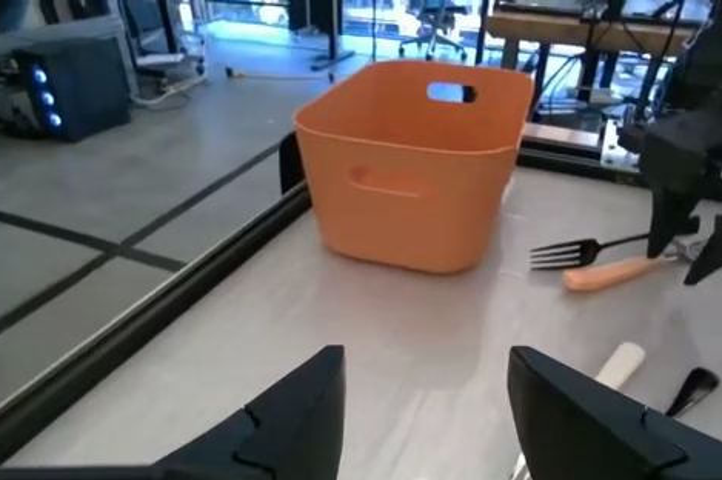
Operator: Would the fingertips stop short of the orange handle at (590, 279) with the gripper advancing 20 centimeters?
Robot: yes
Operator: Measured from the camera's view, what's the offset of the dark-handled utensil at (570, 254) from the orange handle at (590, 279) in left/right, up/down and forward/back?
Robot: left: 0.3 centimeters, then up: 2.3 centimeters, then forward: 3.7 centimeters
